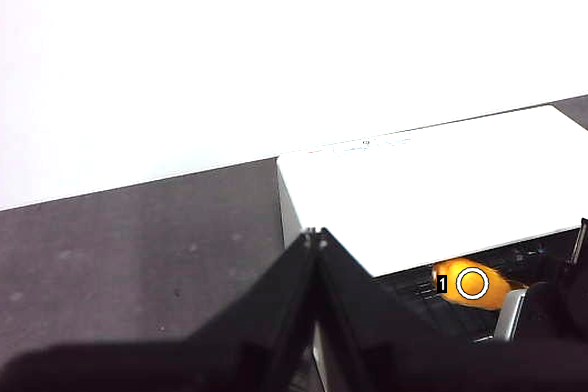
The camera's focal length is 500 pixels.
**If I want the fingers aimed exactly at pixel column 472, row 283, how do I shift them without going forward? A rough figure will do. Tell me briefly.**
About 130 mm right and 188 mm down.

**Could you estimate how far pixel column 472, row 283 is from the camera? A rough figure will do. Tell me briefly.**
Its depth is about 424 mm.

